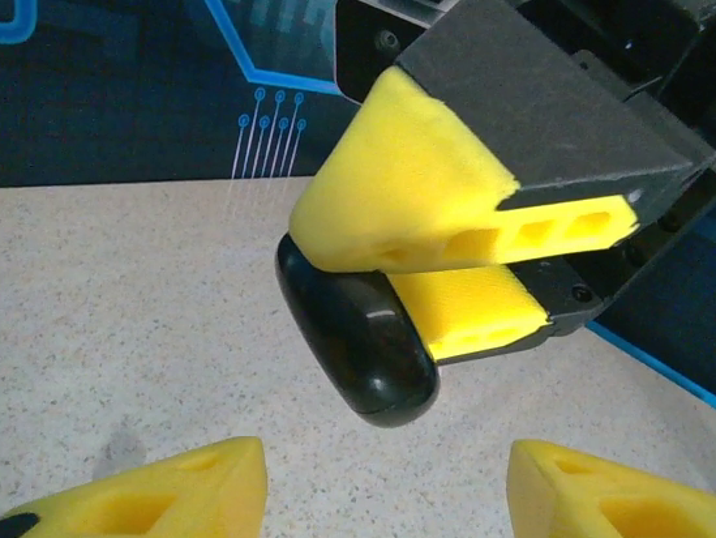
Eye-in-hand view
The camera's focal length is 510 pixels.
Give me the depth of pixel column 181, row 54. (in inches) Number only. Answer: 23.8
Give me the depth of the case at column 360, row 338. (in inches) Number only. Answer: 3.6
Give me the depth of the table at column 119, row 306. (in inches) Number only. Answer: 16.9
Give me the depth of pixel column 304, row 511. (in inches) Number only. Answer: 12.4
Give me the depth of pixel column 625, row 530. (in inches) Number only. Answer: 2.6
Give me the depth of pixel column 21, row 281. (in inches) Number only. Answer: 16.5
